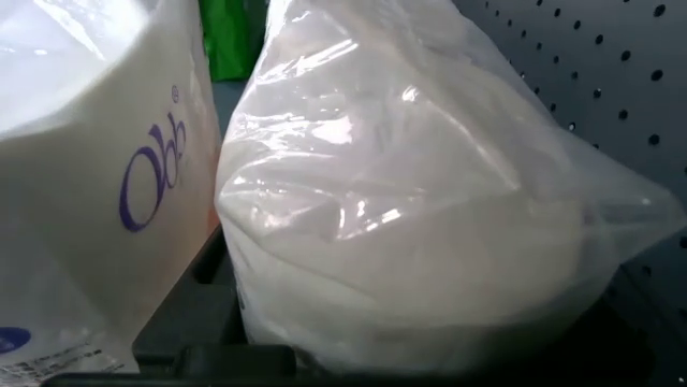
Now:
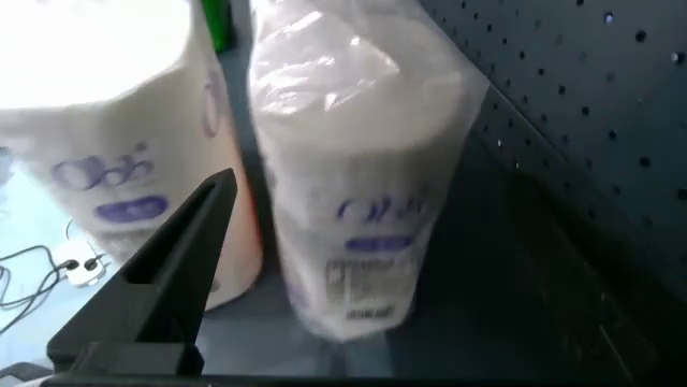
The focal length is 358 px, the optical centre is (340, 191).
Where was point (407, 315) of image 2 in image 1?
out of view
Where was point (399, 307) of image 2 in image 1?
out of view
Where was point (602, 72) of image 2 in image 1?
out of view
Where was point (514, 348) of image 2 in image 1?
out of view
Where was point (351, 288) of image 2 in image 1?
out of view
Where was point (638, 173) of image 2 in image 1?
out of view
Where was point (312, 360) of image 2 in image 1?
out of view
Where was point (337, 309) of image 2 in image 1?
out of view
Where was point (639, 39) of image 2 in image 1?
out of view
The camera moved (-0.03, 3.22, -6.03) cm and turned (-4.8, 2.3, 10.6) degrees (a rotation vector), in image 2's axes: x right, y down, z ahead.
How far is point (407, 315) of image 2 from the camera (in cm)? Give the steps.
Same point in image 1: out of view, so can't triangulate
Depth ≈ 22.4 cm
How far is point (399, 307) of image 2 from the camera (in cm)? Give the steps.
Same point in image 1: out of view, so can't triangulate
Depth ≈ 19.9 cm
